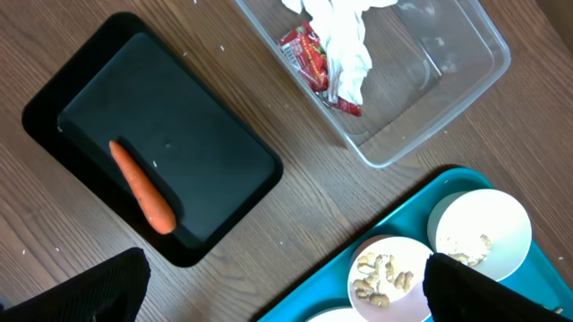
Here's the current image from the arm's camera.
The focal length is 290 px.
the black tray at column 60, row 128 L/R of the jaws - left
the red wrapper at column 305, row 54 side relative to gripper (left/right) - right
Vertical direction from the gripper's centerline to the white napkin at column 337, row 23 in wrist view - up
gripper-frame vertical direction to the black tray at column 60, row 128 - down
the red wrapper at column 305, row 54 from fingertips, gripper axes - right by 2.2 cm, up by 3.5 cm and forward by 30.3 cm
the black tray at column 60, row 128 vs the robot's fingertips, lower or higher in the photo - higher
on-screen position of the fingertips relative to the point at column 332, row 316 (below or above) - above
